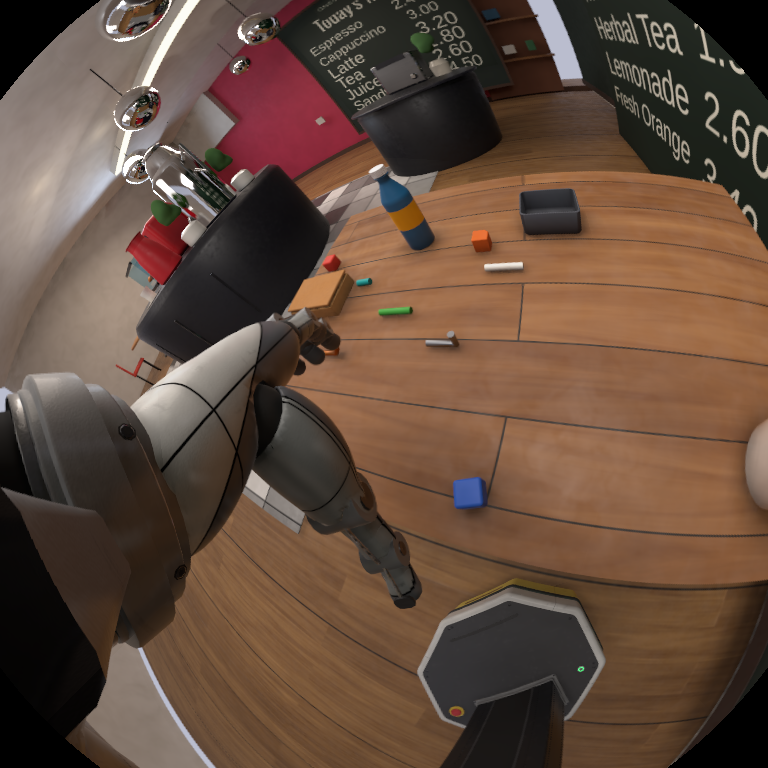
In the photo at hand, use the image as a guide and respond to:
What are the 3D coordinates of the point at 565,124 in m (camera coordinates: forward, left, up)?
(1.733, -1.955, 2.795)

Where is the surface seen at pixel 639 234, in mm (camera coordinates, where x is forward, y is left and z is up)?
(278, -399, 233)

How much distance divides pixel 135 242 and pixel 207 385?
8.645 ft

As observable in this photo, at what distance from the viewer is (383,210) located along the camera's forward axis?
66.9 cm

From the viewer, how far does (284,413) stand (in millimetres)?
82

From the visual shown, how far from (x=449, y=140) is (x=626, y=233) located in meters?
2.625

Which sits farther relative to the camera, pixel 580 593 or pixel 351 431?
pixel 580 593

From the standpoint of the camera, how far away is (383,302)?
492mm

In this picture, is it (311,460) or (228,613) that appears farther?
(228,613)

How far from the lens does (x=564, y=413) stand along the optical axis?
0.266 metres

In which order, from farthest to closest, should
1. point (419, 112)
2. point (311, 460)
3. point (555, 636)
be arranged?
point (419, 112)
point (555, 636)
point (311, 460)

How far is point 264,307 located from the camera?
227.5 centimetres

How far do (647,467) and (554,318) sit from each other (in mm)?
212

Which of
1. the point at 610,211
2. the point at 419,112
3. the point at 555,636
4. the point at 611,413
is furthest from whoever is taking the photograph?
the point at 419,112

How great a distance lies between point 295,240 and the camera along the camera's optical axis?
226.6 centimetres

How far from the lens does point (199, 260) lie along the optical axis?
1.736 metres

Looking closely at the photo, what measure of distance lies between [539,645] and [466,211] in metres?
1.085

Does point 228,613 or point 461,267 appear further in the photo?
point 228,613

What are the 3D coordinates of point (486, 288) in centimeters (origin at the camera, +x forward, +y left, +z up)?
(39.0, -15.1, 14.1)

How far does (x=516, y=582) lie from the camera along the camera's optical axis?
2.290 feet

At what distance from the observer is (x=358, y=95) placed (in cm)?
316.8

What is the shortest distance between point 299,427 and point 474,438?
0.264 m

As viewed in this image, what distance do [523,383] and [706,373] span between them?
0.242 meters
